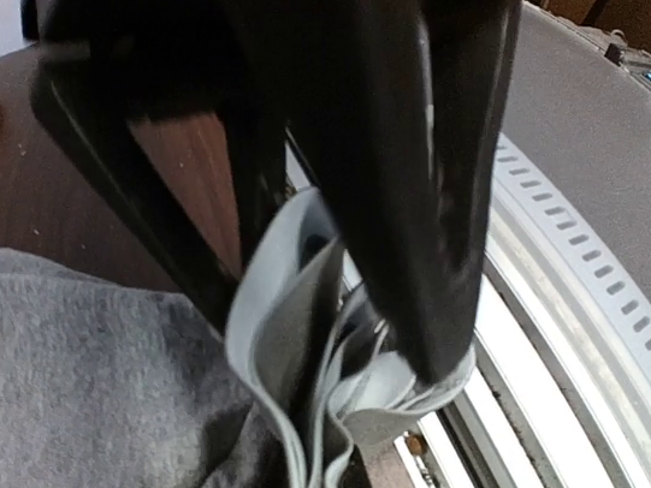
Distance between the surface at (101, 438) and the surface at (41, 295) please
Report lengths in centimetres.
about 5.7 cm
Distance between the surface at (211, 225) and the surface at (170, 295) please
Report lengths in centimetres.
about 4.7 cm
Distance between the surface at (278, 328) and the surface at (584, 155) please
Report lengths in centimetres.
about 27.1 cm
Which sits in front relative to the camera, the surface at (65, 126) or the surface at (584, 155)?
the surface at (65, 126)
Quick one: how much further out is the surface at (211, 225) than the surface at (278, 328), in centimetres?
about 8.7 cm
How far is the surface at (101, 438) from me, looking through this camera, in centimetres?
about 10.0 cm
